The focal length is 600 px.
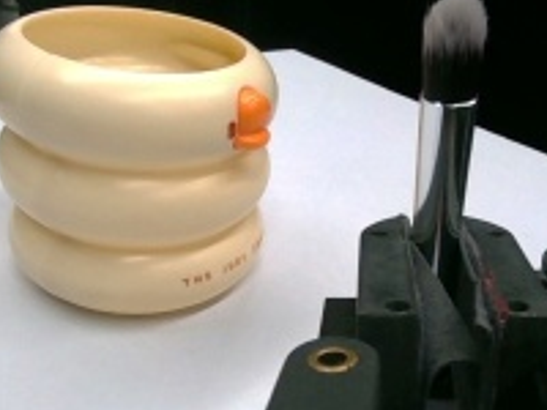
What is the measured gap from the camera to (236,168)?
0.752ft

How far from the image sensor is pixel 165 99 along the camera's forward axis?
201mm

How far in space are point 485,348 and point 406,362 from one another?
0.038 feet

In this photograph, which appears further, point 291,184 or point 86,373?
point 291,184

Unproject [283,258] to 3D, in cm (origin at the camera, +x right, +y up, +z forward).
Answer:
(0.6, -2.6, 29.3)

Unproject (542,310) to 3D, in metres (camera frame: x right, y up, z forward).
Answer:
(0.036, -0.014, 0.074)

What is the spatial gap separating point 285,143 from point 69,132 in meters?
0.217

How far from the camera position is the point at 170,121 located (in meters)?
0.202

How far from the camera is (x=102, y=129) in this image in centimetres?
19.9

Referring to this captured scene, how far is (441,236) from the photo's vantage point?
0.098 meters

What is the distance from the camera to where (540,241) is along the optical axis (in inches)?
13.13

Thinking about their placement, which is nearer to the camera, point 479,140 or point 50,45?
point 50,45

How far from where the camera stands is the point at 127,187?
0.700 feet

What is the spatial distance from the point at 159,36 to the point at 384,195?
16.0 centimetres

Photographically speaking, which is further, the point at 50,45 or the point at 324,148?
the point at 324,148

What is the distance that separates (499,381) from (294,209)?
0.858 feet

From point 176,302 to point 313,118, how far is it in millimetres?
244

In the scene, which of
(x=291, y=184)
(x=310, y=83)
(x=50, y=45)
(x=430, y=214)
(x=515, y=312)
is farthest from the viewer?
(x=310, y=83)

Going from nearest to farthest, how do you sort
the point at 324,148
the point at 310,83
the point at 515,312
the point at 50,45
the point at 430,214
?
the point at 515,312 → the point at 430,214 → the point at 50,45 → the point at 324,148 → the point at 310,83

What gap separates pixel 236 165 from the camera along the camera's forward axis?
0.752 ft

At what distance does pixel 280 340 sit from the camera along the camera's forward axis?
24.4 cm

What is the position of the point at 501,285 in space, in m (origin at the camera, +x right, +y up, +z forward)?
(0.033, -0.011, 0.081)

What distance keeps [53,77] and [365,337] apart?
0.515 feet
